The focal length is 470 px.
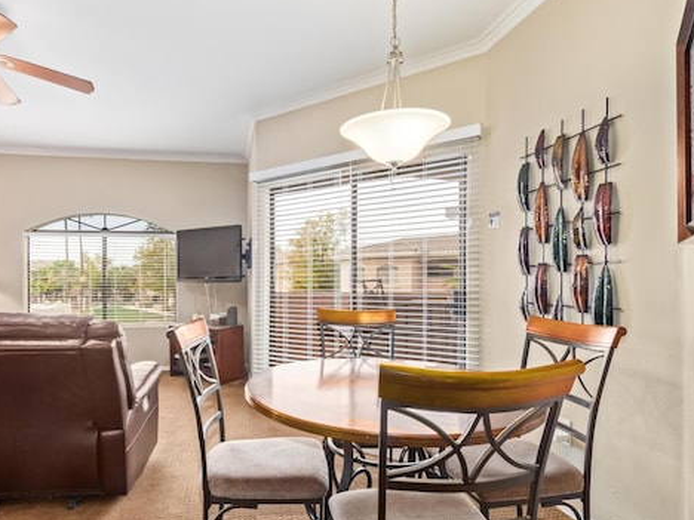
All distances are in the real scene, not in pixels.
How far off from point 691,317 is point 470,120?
185 cm

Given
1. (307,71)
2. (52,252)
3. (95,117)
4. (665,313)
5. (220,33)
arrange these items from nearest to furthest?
(665,313) → (220,33) → (307,71) → (95,117) → (52,252)

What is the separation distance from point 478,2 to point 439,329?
2.00 metres

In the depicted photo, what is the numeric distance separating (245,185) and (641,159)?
461 centimetres

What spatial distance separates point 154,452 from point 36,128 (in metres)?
3.64

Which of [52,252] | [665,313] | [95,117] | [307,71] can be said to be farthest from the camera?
[52,252]

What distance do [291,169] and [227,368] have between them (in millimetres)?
2189

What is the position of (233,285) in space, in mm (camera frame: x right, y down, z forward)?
(-1409, 312, 5641)

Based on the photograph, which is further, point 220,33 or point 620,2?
point 220,33

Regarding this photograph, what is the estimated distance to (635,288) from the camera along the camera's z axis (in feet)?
6.83

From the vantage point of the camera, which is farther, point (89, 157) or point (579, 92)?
point (89, 157)

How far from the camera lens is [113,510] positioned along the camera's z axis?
2.23 m

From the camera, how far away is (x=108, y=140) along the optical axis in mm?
5039

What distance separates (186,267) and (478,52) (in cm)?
377

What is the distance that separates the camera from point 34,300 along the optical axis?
208 inches

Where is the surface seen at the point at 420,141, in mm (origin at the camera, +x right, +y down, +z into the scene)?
(296, -492, 2008)

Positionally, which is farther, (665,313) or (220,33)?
(220,33)

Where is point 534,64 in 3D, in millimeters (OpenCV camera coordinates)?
(1008, -1066, 2709)

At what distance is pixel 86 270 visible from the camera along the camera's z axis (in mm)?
5479

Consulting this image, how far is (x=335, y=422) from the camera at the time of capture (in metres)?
1.40

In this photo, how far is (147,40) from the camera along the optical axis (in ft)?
9.73

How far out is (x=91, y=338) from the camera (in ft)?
6.69

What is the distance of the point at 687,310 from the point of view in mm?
1830
